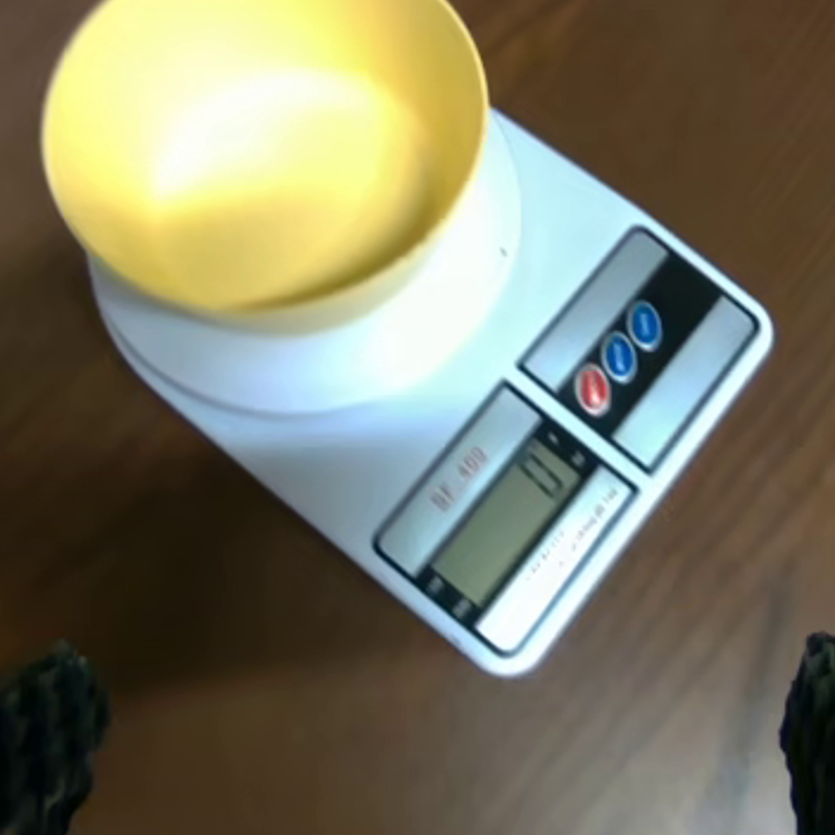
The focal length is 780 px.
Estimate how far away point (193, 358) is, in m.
0.238
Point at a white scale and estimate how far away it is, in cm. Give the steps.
Location: (474, 429)
Edge pixels: (284, 500), (563, 159)
Size in the image = √((563 - 284)² + (500 - 159)²) = 441 px
Real size ≈ 14.9 cm
Depth = focal length · real size / size in the image = 780 · 14.9 / 441 = 26.4 cm
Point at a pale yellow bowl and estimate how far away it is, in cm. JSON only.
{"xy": [267, 112], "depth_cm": 25.0}
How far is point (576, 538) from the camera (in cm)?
23.9
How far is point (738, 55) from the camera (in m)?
0.310
